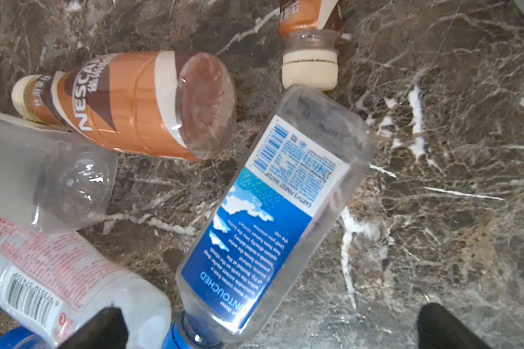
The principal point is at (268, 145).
Give the blue label's coordinates in the camera frame, in cm, with axes x right, y up, z backward. (0.9, -1.1, -14.1)
Can you work out the 3D position of the brown plastic bottle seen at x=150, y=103 relative to the camera? Please use x right, y up, z backward and give the numbers in cm. (-5.9, 2.1, -14.8)
